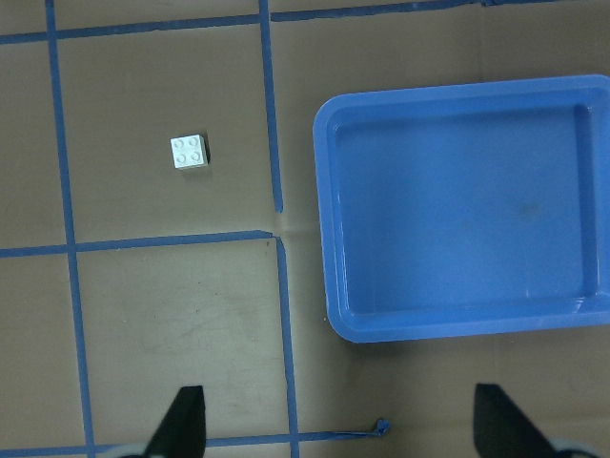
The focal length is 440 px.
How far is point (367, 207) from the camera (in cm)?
49.8
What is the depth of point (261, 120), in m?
0.50
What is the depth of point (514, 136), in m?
0.49
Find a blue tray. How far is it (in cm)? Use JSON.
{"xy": [464, 195], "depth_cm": 49.5}
